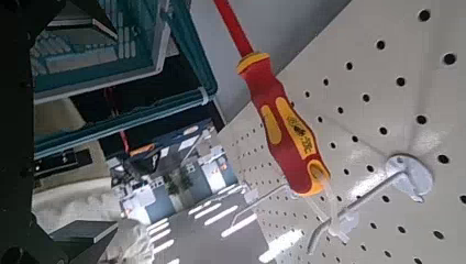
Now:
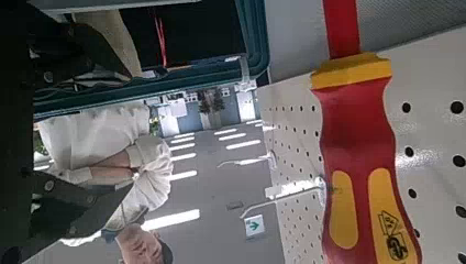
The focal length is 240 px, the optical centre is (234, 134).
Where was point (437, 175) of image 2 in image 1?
[337, 125]
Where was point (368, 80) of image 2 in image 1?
[259, 60]
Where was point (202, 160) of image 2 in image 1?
[183, 243]
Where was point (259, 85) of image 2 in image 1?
[218, 130]
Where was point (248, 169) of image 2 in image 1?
[232, 240]
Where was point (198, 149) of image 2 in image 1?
[175, 234]
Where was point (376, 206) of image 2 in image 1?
[284, 115]
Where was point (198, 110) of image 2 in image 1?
[166, 193]
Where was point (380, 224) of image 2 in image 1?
[289, 123]
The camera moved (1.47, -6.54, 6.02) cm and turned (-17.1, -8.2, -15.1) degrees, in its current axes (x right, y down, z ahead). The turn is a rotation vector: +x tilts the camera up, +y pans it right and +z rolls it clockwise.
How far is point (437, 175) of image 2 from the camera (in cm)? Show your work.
Match in image 1: (337, 125)
Lens distortion: small
Without the rotation = (337, 125) rotated by (17.1, 8.2, 15.1) degrees = (395, 84)
Shift in y = 84 - 175 = -91 px
Pixels from centre = 84 - 134 = -50 px
Depth = (focal length × move down - pixels from centre × move ahead) / shift = (240 × (-6.54) - (-50) × 6.02) / (-91) = (-1569.6 - (-301)) / (-91) = -1268.6 / (-91) = 13.9 cm
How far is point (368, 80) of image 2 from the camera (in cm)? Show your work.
Match in image 1: (259, 60)
Lens distortion: small
Without the rotation = (259, 60) rotated by (17.1, 8.2, 15.1) degrees = (334, -16)
Shift in y = -16 - 80 = -96 px
Pixels from centre = -16 - 134 = -150 px
Depth = (focal length × move down - pixels from centre × move ahead) / shift = (240 × (-6.54) - (-150) × 6.02) / (-96) = (-1569.6 - (-903)) / (-96) = -666.6 / (-96) = 6.9 cm
